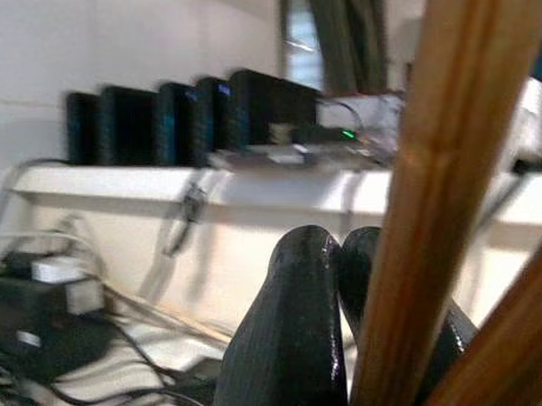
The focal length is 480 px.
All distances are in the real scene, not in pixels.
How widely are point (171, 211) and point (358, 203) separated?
257 millimetres

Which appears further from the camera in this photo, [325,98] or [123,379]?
[325,98]

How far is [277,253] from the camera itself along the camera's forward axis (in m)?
0.090

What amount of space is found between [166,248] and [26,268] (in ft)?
0.533

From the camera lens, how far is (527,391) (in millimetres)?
51

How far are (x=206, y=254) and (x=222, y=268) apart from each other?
27 mm

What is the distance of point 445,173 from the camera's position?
0.160 ft

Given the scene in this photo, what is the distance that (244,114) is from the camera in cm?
54.4

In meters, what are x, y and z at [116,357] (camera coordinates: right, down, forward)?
(-0.191, 0.191, 0.595)

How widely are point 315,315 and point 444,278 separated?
0.021 meters

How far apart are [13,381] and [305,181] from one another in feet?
1.183

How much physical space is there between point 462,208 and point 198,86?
22.43 inches

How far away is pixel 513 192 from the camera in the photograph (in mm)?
341

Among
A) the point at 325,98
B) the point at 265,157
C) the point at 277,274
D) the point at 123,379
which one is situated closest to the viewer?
the point at 277,274

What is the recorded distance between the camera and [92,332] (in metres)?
0.578

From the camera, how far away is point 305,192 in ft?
1.471

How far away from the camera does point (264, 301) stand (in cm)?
7.4

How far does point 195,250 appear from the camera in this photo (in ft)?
1.835

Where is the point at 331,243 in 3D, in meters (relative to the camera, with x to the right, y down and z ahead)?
(0.012, 0.008, 0.093)

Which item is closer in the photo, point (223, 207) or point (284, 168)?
point (284, 168)

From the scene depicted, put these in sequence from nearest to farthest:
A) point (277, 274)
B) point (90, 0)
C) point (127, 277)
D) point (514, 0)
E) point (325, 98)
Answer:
point (514, 0)
point (277, 274)
point (127, 277)
point (325, 98)
point (90, 0)

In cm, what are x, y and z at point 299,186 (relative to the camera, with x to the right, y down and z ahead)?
(2.7, -1.6, 45.1)

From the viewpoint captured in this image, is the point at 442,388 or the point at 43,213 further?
the point at 43,213
